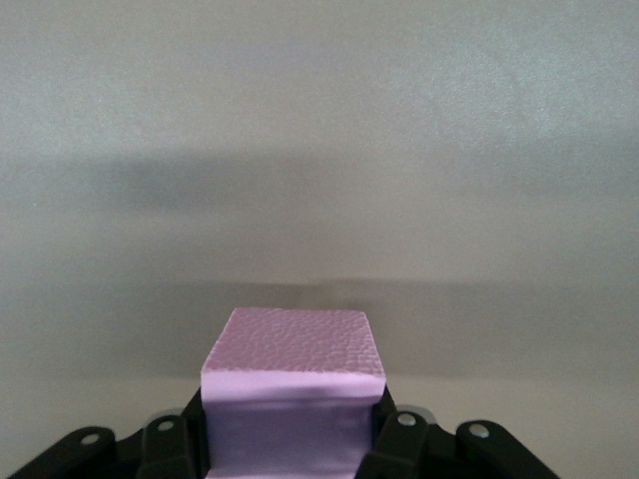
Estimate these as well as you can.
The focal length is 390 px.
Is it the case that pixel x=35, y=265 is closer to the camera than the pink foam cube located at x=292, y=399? No.
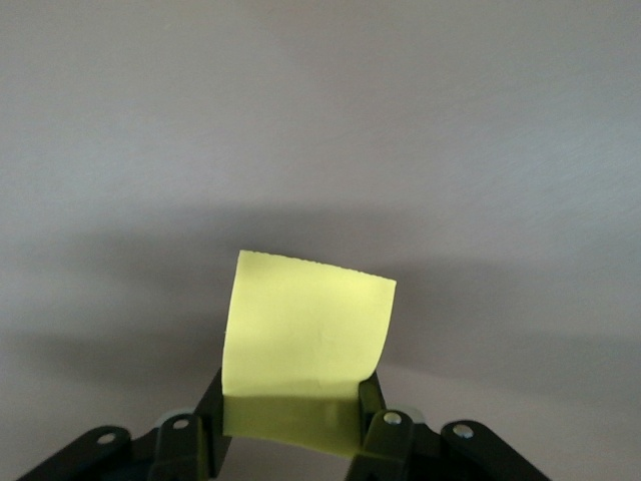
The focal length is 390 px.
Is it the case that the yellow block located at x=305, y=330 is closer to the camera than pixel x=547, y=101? Yes.
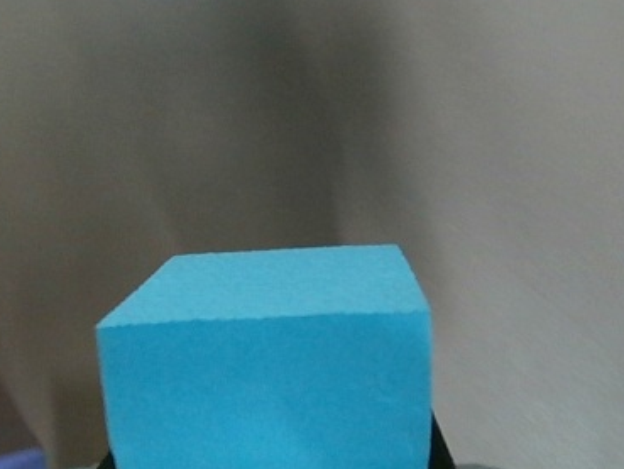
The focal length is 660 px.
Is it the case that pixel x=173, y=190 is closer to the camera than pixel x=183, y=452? No.
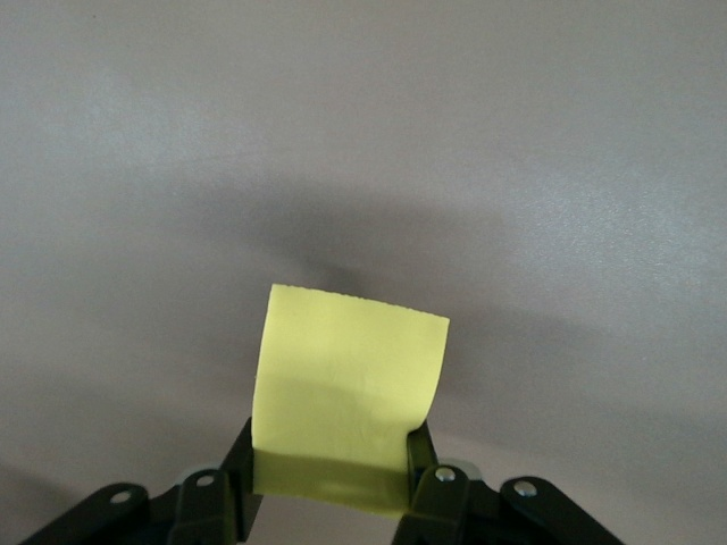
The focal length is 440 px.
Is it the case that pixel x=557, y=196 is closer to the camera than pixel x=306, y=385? No.
